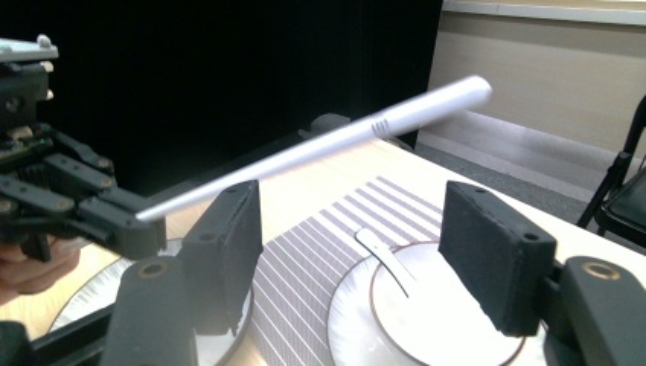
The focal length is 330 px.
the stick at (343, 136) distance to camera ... 12.5 cm
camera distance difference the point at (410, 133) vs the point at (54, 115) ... 44.7 cm
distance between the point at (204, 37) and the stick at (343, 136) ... 127.9 cm
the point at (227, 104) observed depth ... 140.4 cm
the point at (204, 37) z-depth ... 121.1 cm
